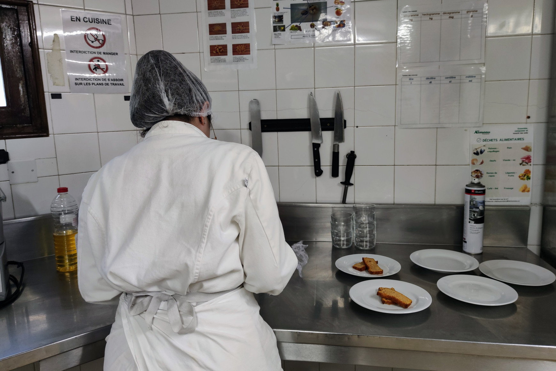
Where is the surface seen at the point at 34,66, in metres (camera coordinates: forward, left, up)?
(1.42, 0.94, 0.46)

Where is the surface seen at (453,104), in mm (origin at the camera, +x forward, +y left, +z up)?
(1457, -696, 319)

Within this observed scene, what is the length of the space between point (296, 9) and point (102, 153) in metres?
1.02

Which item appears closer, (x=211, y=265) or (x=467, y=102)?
(x=211, y=265)

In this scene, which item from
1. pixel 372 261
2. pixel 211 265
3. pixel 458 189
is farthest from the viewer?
pixel 458 189

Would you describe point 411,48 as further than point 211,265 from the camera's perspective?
Yes

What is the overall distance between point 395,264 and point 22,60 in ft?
5.20

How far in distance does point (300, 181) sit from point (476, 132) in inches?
29.0

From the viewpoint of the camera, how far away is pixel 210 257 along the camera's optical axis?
30.3 inches

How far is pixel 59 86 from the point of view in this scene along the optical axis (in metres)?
1.47

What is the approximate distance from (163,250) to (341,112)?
3.30 feet

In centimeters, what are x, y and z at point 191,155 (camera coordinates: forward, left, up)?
(80, 19, 7)

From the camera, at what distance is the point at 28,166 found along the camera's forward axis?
143 centimetres

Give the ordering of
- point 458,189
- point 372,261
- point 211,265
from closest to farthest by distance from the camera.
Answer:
1. point 211,265
2. point 372,261
3. point 458,189

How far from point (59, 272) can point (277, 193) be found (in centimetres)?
91

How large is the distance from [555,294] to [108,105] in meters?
1.76

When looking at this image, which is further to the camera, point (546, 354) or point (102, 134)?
point (102, 134)

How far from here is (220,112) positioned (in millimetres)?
1638

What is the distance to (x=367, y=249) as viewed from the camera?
1.49 meters

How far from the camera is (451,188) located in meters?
1.52

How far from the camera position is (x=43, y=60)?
56.6 inches

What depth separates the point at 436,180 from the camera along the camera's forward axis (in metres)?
1.53

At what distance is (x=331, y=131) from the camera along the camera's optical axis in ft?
5.16
